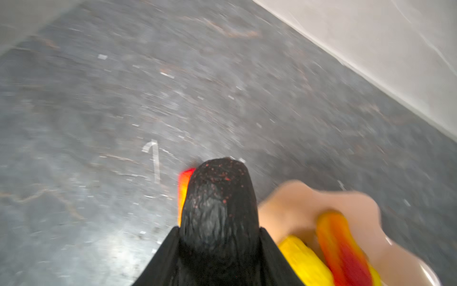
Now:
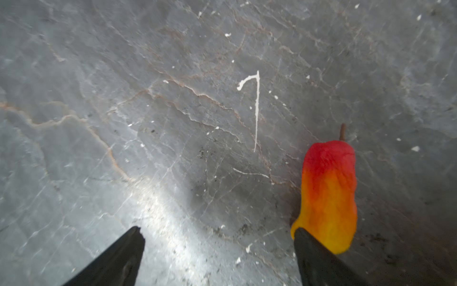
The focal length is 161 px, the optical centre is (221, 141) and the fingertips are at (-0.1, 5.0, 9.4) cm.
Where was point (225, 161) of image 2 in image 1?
[141, 193]
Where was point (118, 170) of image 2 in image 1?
[76, 215]
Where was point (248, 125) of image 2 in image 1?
[151, 169]
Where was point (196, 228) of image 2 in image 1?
[127, 238]
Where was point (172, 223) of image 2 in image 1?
[112, 239]
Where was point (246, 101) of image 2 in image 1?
[149, 157]
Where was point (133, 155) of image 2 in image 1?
[85, 203]
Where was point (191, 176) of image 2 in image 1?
[122, 207]
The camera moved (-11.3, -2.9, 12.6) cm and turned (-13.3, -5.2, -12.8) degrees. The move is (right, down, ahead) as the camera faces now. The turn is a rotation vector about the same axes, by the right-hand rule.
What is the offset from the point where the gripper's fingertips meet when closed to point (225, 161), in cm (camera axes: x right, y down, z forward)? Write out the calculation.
Same point in image 1: (141, 193)
Lens distortion: small
Without the rotation = (141, 193) rotated by (13.3, 5.2, 12.8) degrees = (156, 137)
Shift in x = 156 - 225 = -69 px
Pixels from centre = 156 - 221 = -65 px
Depth = (focal length × move right - pixels from centre × move ahead) / shift = (161 × (-11.3) - (-65) × 12.6) / (-69) = (-1819.3 - (-819)) / (-69) = -1000.3 / (-69) = 14.5 cm
Right of the camera = (x - centre x) × depth / focal length = (225 - 221) × 14.5 / 161 = 0.4 cm
Down from the camera = (y - centre y) × depth / focal length = (161 - 141) × 14.5 / 161 = 1.8 cm
From the fingertips = (right, down, depth) - fingertips = (0.4, 1.8, 14.5) - (-0.1, 5.0, 9.4) = (0.5, -3.2, 5.1) cm
Between the fingers? no
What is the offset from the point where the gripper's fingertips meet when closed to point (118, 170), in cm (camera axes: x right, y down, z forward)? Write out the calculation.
Same point in image 1: (76, 215)
Lens distortion: small, but non-square pixels can throw off triangulation
Estimated depth ≈ 14.5 cm
Right of the camera ≈ -9.3 cm
Down from the camera ≈ 2.4 cm
From the fingertips = (right, down, depth) - fingertips = (-9.3, 2.4, 14.5) - (-0.1, 5.0, 9.4) = (-9.2, -2.6, 5.1) cm
Between the fingers? no
